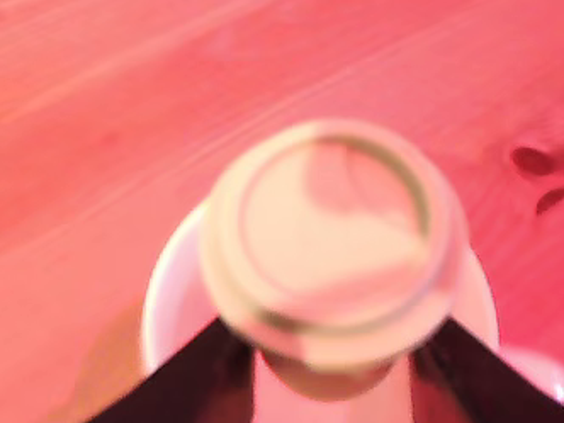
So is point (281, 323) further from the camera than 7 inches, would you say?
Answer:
no
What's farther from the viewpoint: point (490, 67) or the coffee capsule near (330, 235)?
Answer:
point (490, 67)
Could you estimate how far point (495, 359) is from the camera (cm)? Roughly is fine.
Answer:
11 centimeters
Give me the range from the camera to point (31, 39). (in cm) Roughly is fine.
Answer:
31 centimeters
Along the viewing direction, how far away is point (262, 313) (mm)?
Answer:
89 millimeters
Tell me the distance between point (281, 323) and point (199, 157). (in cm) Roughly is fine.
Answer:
21 centimeters
